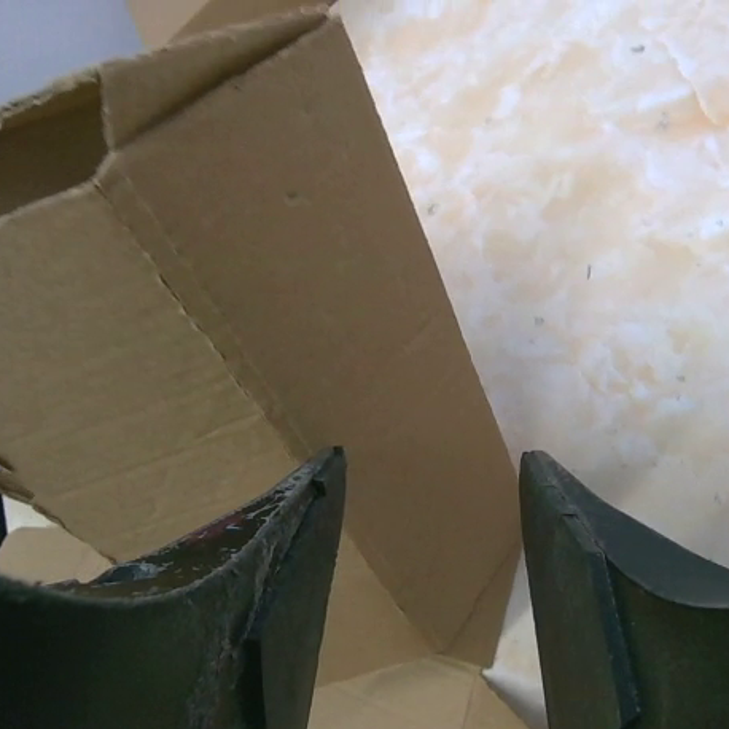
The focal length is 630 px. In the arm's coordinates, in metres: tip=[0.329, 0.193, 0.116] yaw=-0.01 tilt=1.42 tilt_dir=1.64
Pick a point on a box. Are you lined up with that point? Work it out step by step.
Box: at (188, 293)
Spot straight below the gripper: (552, 568)
Error right in the image ~ -0.021 m
Error up in the image ~ 0.018 m
Image right, in the arm's axes = (cos(yaw), sin(yaw)) = (cos(-0.01), sin(-0.01)) = (1.000, -0.010)
Image up, in the arm's axes = (-sin(yaw), cos(yaw)) = (0.010, 1.000)
Move = error right * image right + error up * image up = -0.021 * (1.000, -0.010) + 0.018 * (0.010, 1.000) = (-0.021, 0.018) m
New position = tip + move = (0.329, 0.193) + (-0.021, 0.018) = (0.308, 0.211) m
Length of the move = sqrt((-0.021)**2 + 0.018**2) = 0.028 m
Lined up (within 0.02 m)? 0.028 >= 0.02, so no
